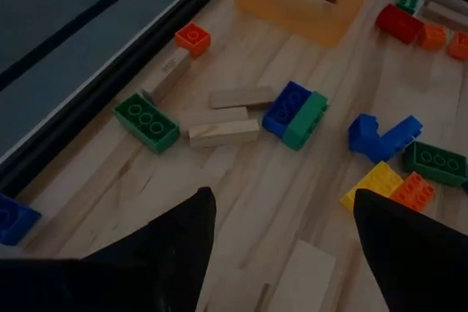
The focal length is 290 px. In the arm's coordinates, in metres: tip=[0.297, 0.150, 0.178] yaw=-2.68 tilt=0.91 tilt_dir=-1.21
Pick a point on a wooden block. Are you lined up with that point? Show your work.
Wooden block: at (306, 276)
Where the gripper would land if lowered straight down: (249, 278)
Error right in the image ~ 0.053 m
Error up in the image ~ 0.003 m
Image right, in the arm's axes = (cos(yaw), sin(yaw)) = (cos(-2.68), sin(-2.68)) = (-0.895, -0.445)
Image up, in the arm's axes = (-sin(yaw), cos(yaw)) = (0.445, -0.895)
Move = error right * image right + error up * image up = 0.053 * (-0.895, -0.445) + 0.003 * (0.445, -0.895) = (-0.046, -0.026) m
Goal = tip + move = (0.297, 0.150) + (-0.046, -0.026) = (0.251, 0.124) m
Length of the move = sqrt((-0.046)**2 + (-0.026)**2) = 0.053 m
Lined up (within 0.02 m)? 0.053 >= 0.02, so no
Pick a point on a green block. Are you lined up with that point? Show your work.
Green block: at (143, 119)
Where the gripper would land if lowered straight down: (249, 278)
Error right in the image ~ -0.117 m
Error up in the image ~ 0.144 m
Image right, in the arm's axes = (cos(yaw), sin(yaw)) = (cos(-2.68), sin(-2.68)) = (-0.895, -0.445)
Image up, in the arm's axes = (-sin(yaw), cos(yaw)) = (0.445, -0.895)
Move = error right * image right + error up * image up = -0.117 * (-0.895, -0.445) + 0.144 * (0.445, -0.895) = (0.169, -0.077) m
Goal = tip + move = (0.297, 0.150) + (0.169, -0.077) = (0.466, 0.073) m
Length of the move = sqrt(0.169**2 + (-0.077)**2) = 0.186 m
Lined up (within 0.02 m)? 0.186 >= 0.02, so no
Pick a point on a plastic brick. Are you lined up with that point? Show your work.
Plastic brick: at (6, 218)
Where the gripper would land if lowered straight down: (249, 278)
Error right in the image ~ -0.202 m
Error up in the image ~ 0.036 m
Image right, in the arm's axes = (cos(yaw), sin(yaw)) = (cos(-2.68), sin(-2.68)) = (-0.895, -0.445)
Image up, in the arm's axes = (-sin(yaw), cos(yaw)) = (0.445, -0.895)
Move = error right * image right + error up * image up = -0.202 * (-0.895, -0.445) + 0.036 * (0.445, -0.895) = (0.197, 0.058) m
Goal = tip + move = (0.297, 0.150) + (0.197, 0.058) = (0.494, 0.208) m
Length of the move = sqrt(0.197**2 + 0.058**2) = 0.205 m
Lined up (within 0.02 m)? 0.205 >= 0.02, so no
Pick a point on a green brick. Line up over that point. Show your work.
Green brick: at (306, 120)
Where the gripper would land if lowered straight down: (249, 278)
Error right in the image ~ 0.053 m
Error up in the image ~ 0.152 m
Image right, in the arm's axes = (cos(yaw), sin(yaw)) = (cos(-2.68), sin(-2.68)) = (-0.895, -0.445)
Image up, in the arm's axes = (-sin(yaw), cos(yaw)) = (0.445, -0.895)
Move = error right * image right + error up * image up = 0.053 * (-0.895, -0.445) + 0.152 * (0.445, -0.895) = (0.020, -0.160) m
Goal = tip + move = (0.297, 0.150) + (0.020, -0.160) = (0.317, -0.010) m
Length of the move = sqrt(0.020**2 + (-0.160)**2) = 0.161 m
Already lined up (within 0.02 m)? 0.161 >= 0.02, so no
